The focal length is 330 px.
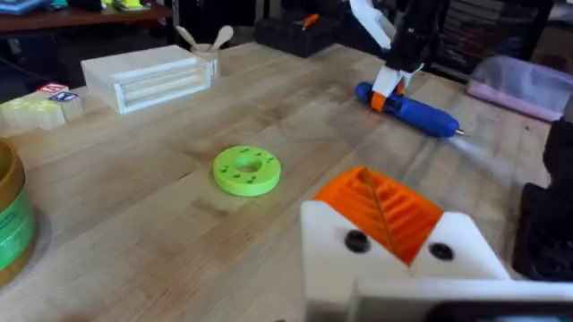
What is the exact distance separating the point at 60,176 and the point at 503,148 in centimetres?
71.9

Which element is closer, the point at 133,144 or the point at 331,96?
the point at 133,144

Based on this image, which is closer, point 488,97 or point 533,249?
point 533,249

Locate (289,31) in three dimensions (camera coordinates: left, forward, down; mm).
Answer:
(-15, 853, -347)

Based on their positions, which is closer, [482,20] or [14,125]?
[14,125]

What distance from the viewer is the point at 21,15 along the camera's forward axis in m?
1.187

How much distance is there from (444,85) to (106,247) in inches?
32.68

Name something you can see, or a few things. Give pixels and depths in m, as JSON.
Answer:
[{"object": "screwdriver", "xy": [414, 111], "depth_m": 0.613}]

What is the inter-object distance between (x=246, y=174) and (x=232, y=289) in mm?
150

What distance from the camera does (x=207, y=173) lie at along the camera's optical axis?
443mm

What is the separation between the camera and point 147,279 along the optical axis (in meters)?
0.308

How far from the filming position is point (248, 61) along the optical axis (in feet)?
2.641

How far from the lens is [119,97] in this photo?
524 millimetres

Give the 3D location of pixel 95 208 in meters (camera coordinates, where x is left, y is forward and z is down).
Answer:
(0.214, 0.369, 0.050)

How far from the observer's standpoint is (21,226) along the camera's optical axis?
27.8 cm

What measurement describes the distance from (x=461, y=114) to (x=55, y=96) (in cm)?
76.3

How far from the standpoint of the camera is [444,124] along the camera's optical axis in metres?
0.588

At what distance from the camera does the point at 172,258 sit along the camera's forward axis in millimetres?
330
